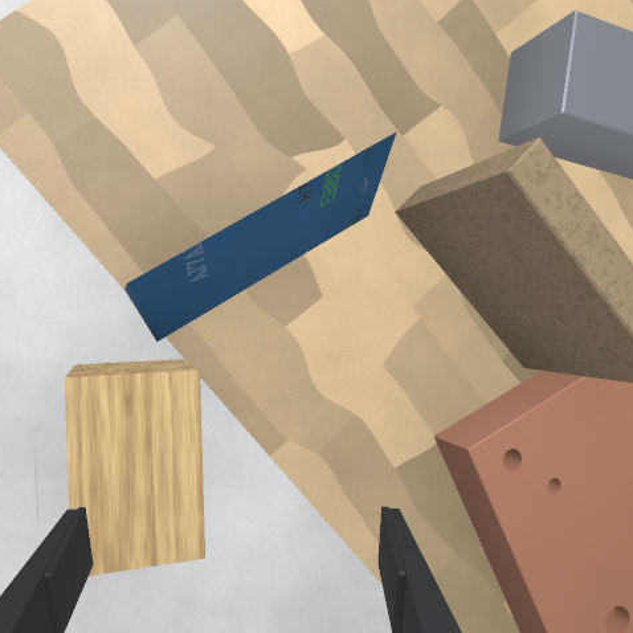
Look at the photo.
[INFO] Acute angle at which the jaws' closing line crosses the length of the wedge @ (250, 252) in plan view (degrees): 31 deg
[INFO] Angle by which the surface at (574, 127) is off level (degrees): 90 deg
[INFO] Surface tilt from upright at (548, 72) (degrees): 0 deg
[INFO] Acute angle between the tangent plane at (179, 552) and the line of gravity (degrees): 90 deg
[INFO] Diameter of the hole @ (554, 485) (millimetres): 7 millimeters
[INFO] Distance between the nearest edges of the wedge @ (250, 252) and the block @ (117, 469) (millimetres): 7 millimeters
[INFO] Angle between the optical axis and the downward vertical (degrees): 19 deg
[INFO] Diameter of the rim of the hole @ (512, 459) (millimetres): 9 millimeters
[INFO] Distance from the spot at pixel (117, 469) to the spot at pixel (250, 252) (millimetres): 89 millimeters
